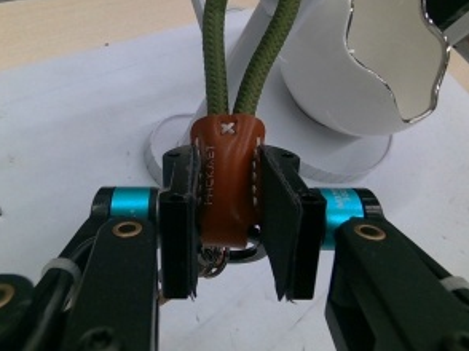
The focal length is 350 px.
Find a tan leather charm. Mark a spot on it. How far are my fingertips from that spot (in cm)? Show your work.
Where the fingertips would meet: at (224, 182), depth ≈ 11.4 cm
Tan leather charm: at (225, 136), depth ≈ 10.6 cm
Forward = object depth − fingertip depth = 10.6 − 11.4 = -0.8 cm
Right of the fingertips ≈ 0.0 cm
Down from the fingertips ≈ -1.4 cm
Distance = √(forward² + right² + down²) = √((-0.8)² + 0.0² + (-1.4)²) = 1.6 cm
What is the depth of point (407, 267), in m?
0.061
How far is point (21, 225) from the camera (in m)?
0.192
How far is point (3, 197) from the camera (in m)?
0.195
